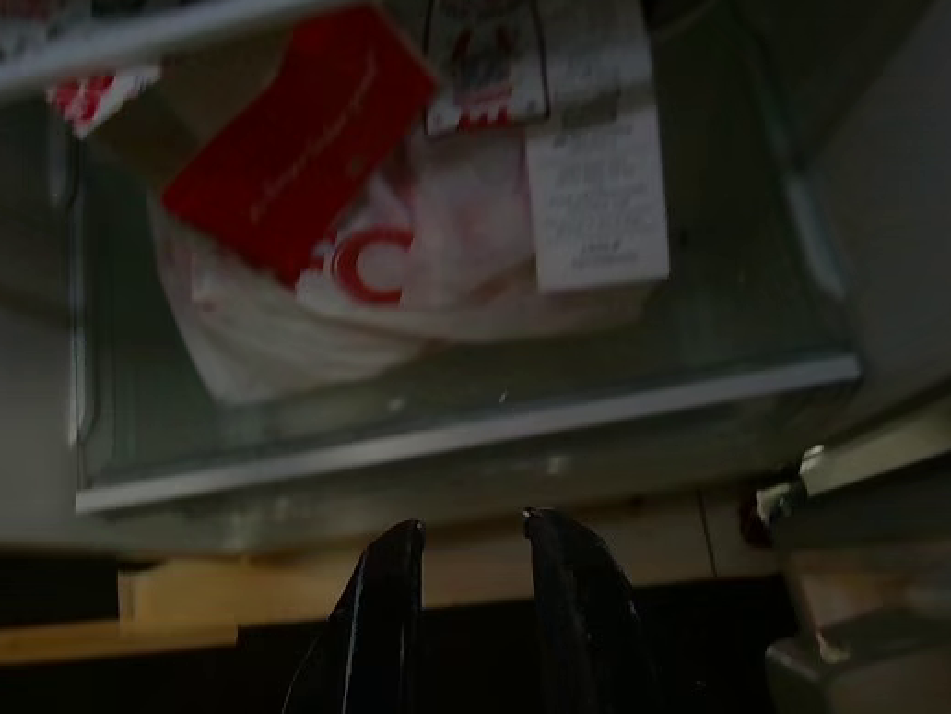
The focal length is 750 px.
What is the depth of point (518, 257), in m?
0.231
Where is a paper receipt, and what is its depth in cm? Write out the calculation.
Pixel: (596, 189)
Opposite edges: (534, 127), (655, 115)
Apparent size = √((655 − 534)² + (127 − 115)²) = 122 px
Physical size ≈ 3.5 cm
Distance from the camera = focal length × physical size / apparent size = 750 × 3.5 / 122 = 21.5 cm
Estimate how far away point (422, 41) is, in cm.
22.5
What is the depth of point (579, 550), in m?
0.091
